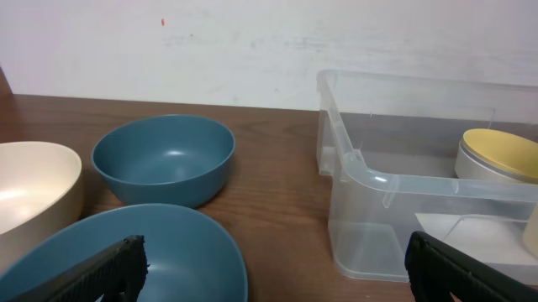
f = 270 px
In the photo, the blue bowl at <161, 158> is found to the left of the gripper.
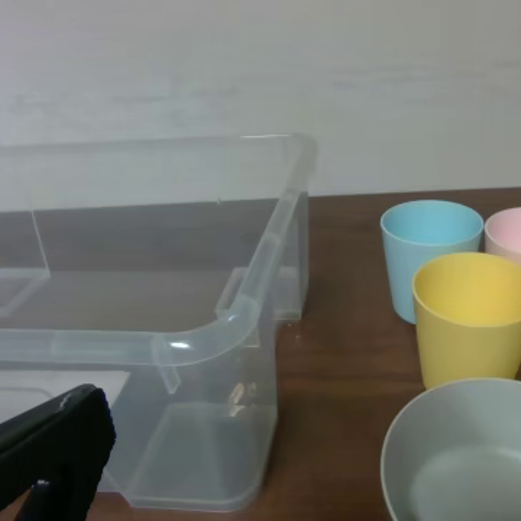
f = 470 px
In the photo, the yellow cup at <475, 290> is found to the right of the gripper.
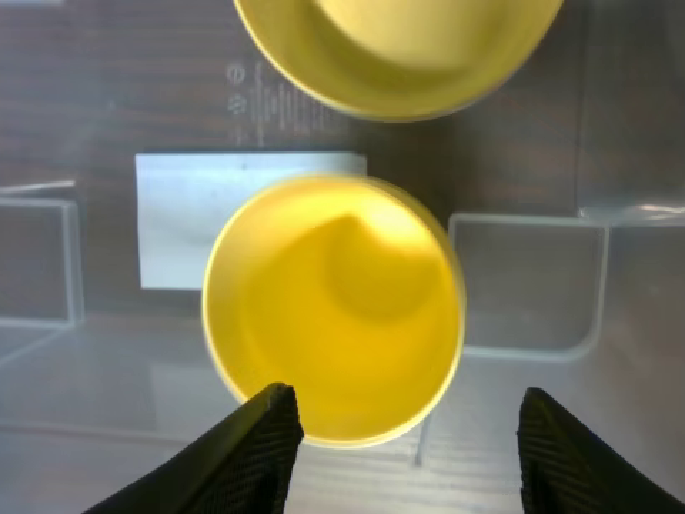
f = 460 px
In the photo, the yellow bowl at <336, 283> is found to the left of the gripper.
